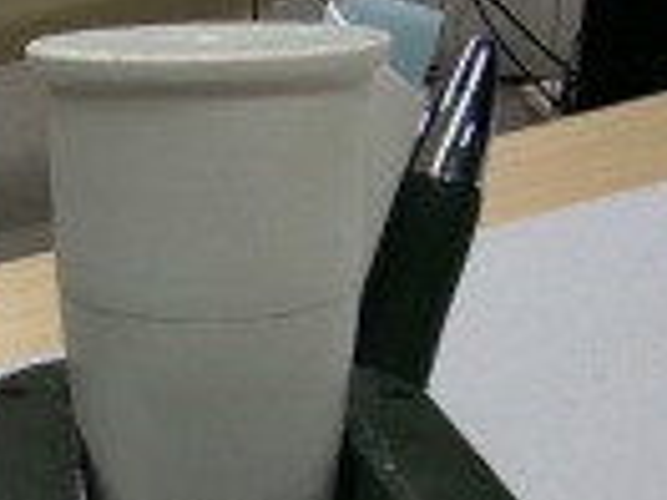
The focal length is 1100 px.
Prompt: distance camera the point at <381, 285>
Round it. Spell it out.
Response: thirteen centimetres

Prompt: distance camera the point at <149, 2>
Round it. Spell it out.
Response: one hundred sixty-five centimetres

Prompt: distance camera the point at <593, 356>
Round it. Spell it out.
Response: thirty-two centimetres

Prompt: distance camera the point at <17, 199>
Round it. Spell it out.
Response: one hundred ninety-three centimetres

